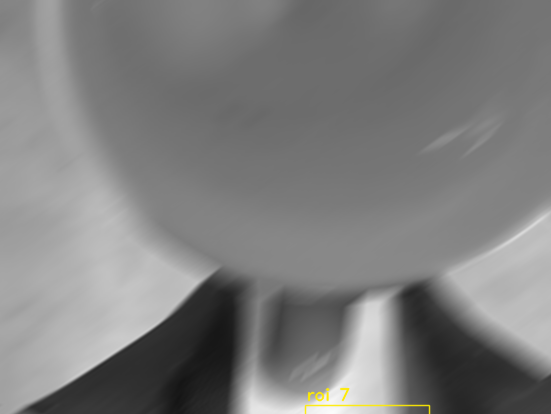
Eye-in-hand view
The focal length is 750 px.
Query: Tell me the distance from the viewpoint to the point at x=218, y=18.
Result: approximately 18.0 centimeters
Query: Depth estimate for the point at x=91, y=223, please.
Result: approximately 21.4 centimeters
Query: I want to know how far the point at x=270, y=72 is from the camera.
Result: approximately 18.6 centimeters
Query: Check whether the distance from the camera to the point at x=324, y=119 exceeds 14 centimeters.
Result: yes
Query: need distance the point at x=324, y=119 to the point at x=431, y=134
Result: approximately 4.2 centimeters
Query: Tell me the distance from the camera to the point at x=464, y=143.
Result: approximately 13.6 centimeters
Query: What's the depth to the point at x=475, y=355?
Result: approximately 9.6 centimeters
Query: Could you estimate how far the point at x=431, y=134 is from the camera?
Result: approximately 14.5 centimeters
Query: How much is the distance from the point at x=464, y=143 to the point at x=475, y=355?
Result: approximately 5.2 centimeters
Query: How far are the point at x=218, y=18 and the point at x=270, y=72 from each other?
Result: approximately 1.8 centimeters
